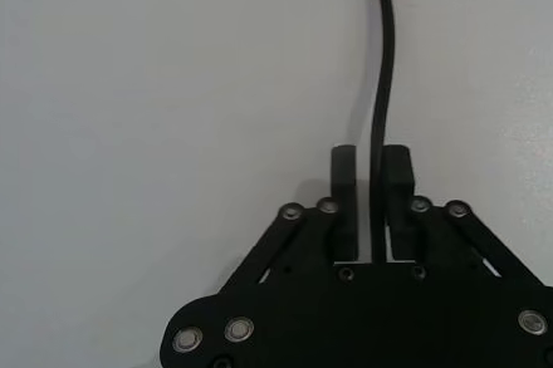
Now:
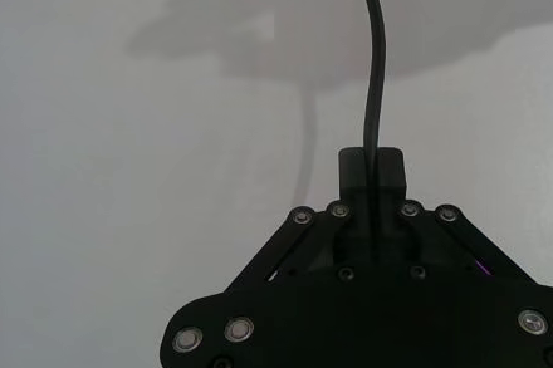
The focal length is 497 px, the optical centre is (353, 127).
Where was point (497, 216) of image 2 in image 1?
[551, 184]
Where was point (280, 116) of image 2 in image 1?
[290, 46]
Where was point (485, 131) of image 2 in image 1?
[541, 80]
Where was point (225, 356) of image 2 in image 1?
on the gripper
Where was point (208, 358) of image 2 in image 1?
on the gripper
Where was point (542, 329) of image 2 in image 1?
on the gripper
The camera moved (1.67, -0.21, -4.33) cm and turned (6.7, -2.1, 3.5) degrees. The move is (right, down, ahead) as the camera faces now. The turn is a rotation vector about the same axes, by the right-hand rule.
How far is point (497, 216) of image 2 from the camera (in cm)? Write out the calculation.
Same point in image 1: (551, 184)
Lens distortion: small
With the camera's turn undone = (551, 184) rotated by (-6.7, 2.1, -3.5) degrees = (582, 232)
Shift in x = 582 - 497 = 85 px
Pixels from centre = 582 - 353 = 229 px
Depth = (focal length · move right - pixels from centre · move ahead) / shift = (497 · 1.67 - 229 · (-4.33)) / 85 = (829.99 - (-991.57)) / 85 = 1821.56 / 85 = 21.4 cm
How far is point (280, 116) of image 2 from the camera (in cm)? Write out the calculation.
Same point in image 1: (290, 46)
Lens distortion: small
With the camera's turn undone = (290, 46) rotated by (-6.7, 2.1, -3.5) degrees = (306, 108)
Shift in x = 306 - 280 = 26 px
Pixels from centre = 306 - 353 = -47 px
Depth = (focal length · move right - pixels from centre · move ahead) / shift = (497 · 1.67 - (-47) · (-4.33)) / 26 = (829.99 - 203.51) / 26 = 626.48 / 26 = 24.1 cm
